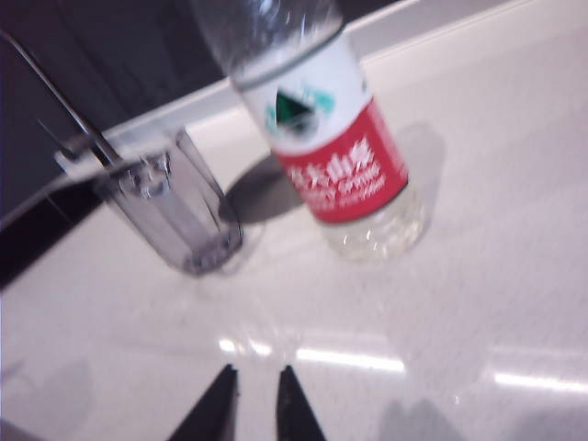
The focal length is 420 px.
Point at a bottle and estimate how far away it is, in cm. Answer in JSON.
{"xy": [285, 54], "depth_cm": 19.4}
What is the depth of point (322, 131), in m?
0.211
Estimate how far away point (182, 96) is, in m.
0.883
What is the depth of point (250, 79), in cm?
20.5
